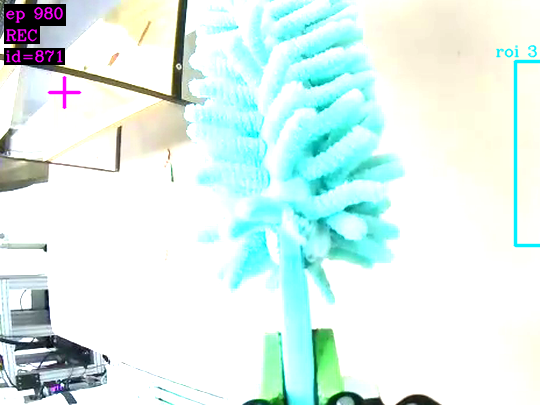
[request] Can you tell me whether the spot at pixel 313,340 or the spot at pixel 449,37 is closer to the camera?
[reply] The spot at pixel 313,340.
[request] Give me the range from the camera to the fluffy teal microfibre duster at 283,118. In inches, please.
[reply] 5.3 in.
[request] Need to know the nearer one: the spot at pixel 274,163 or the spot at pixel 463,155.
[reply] The spot at pixel 274,163.
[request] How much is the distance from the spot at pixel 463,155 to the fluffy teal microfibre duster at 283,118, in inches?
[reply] 14.0 in.
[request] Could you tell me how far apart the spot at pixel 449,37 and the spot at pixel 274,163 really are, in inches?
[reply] 16.0 in.
